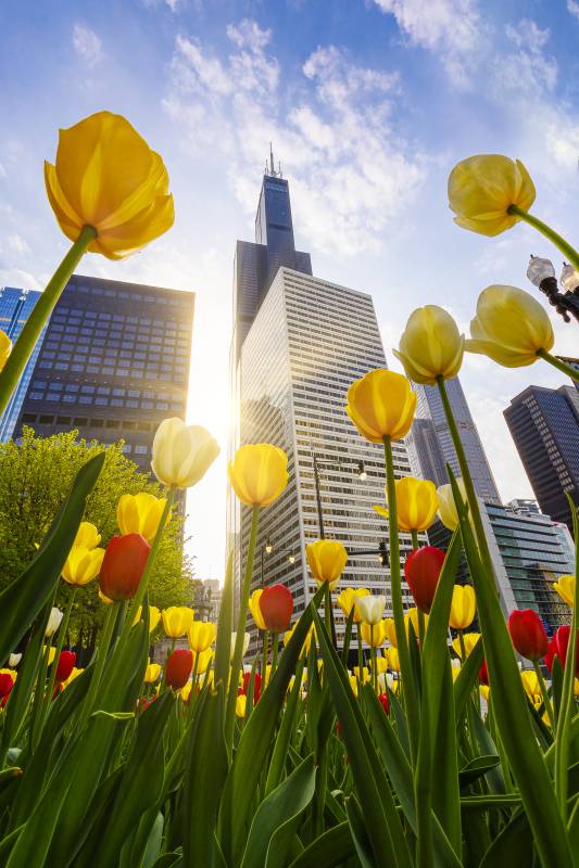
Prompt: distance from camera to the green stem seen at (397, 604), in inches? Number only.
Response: 17.5

